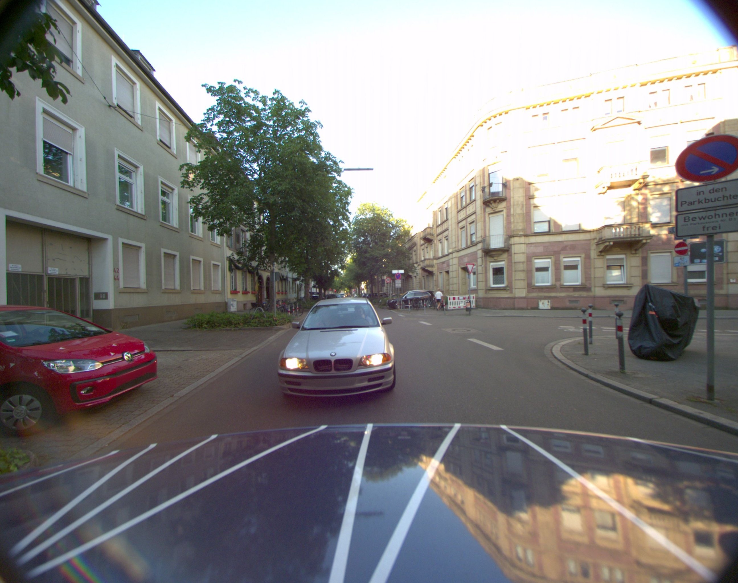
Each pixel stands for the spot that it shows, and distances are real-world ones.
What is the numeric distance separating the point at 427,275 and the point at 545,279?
16.3 m

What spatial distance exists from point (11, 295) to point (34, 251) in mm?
1536

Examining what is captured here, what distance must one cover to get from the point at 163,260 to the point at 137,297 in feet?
9.24

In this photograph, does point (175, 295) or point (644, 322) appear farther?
point (175, 295)

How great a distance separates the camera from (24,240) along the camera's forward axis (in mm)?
8127

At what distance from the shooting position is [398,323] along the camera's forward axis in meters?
13.4

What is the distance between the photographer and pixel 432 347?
7.45 metres

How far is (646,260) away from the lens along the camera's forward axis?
52.0 feet

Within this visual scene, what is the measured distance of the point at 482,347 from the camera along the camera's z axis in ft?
24.5

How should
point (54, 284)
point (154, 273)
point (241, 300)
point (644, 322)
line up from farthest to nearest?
point (241, 300) > point (154, 273) > point (54, 284) > point (644, 322)

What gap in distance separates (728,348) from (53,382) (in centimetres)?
1356

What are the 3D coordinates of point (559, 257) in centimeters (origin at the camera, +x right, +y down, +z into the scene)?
(1254, -244, 1716)

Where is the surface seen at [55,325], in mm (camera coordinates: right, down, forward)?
(-4887, 478, 4020)

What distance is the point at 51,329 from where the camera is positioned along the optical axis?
13.2 ft

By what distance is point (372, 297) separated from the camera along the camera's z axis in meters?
44.1

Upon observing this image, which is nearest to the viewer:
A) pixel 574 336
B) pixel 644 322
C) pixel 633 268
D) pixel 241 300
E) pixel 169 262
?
pixel 644 322

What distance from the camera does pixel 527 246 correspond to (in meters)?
17.6

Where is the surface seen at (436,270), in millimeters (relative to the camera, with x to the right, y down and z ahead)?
(7462, -2658, 29348)

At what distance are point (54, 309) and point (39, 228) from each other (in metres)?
2.79

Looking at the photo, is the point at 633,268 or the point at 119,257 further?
the point at 633,268

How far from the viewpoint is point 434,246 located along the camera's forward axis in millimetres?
29466

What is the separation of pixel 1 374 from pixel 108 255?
10023mm
